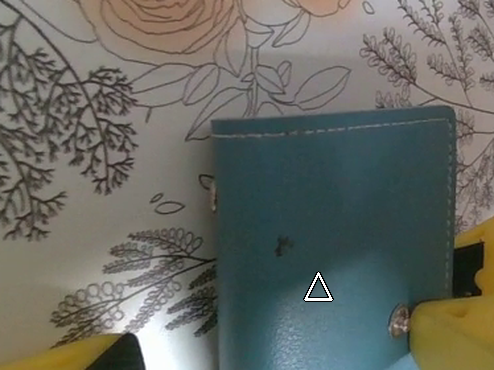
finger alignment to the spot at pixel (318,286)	Left: 3 millimeters / up: 2 millimeters
